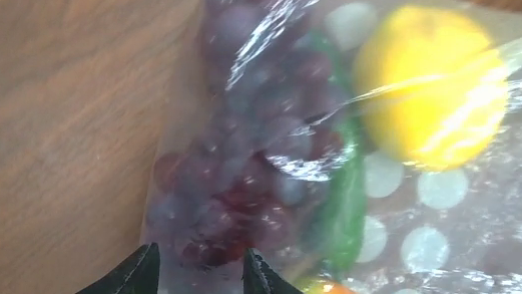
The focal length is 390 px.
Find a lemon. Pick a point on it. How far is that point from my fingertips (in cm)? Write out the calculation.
Where the fingertips would meet: at (200, 255), depth ≈ 14.8 cm
Lemon: at (431, 82), depth ≈ 17.5 cm
Ahead = object depth - fingertip depth = 17.5 - 14.8 = 2.7 cm
Right of the fingertips ≈ 10.3 cm
Down from the fingertips ≈ -7.3 cm
Straight-line distance = √(ahead² + right² + down²) = √(2.7² + 10.3² + (-7.3)²) = 12.9 cm
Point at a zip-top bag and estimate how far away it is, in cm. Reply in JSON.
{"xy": [436, 248], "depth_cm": 25.0}
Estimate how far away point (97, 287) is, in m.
0.10
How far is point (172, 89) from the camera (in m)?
0.21
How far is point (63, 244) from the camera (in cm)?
21.7
